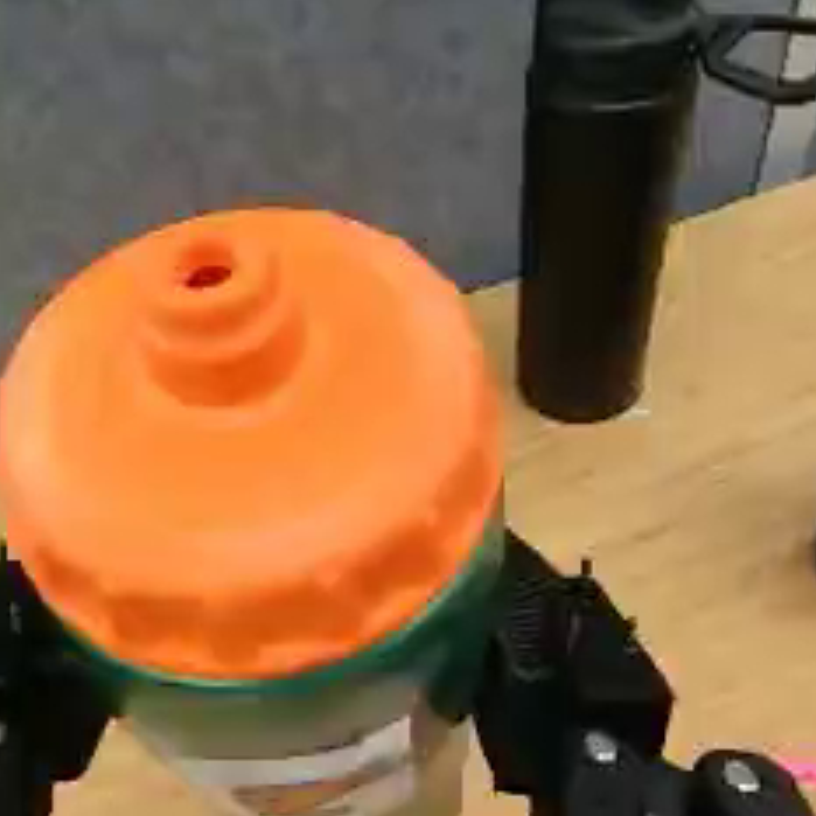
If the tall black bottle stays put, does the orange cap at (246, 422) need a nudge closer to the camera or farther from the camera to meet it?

farther

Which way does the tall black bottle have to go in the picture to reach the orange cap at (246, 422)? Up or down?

down

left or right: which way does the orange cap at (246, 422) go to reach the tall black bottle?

right

